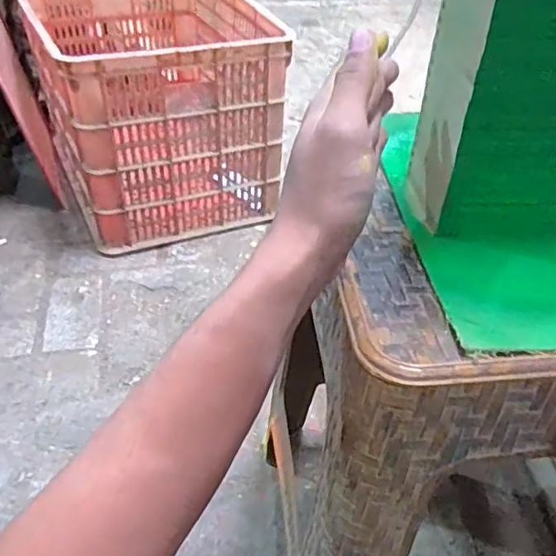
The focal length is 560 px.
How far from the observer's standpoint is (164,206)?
1.169 metres

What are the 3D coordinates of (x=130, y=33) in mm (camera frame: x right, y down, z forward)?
(-381, -632, 1570)

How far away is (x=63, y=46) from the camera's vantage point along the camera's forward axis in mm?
1493

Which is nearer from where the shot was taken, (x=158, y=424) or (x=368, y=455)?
(x=158, y=424)

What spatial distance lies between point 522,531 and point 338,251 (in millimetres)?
594

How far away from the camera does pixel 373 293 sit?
1.110 ft

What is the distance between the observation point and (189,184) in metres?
1.162

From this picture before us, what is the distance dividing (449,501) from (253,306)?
606 millimetres

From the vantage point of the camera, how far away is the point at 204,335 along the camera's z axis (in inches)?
10.48

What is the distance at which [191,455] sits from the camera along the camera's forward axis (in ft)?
0.860

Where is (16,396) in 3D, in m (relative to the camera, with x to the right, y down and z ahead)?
(-0.406, 0.187, 0.885)

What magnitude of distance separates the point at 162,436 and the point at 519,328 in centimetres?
20.2

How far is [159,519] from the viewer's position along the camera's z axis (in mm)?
257

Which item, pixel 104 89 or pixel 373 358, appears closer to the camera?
pixel 373 358

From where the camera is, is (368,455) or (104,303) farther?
(104,303)

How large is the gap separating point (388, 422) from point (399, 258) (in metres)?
0.114

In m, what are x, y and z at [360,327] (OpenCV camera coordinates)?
(0.047, 0.029, 0.315)

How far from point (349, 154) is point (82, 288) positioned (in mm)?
928

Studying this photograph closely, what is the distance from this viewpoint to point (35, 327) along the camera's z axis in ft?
3.365

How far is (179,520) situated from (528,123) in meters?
0.298

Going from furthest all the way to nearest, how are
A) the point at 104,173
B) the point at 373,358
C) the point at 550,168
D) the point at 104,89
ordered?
the point at 104,173
the point at 104,89
the point at 550,168
the point at 373,358

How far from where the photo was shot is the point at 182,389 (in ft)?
0.860

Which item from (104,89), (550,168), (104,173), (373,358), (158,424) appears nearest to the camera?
(158,424)
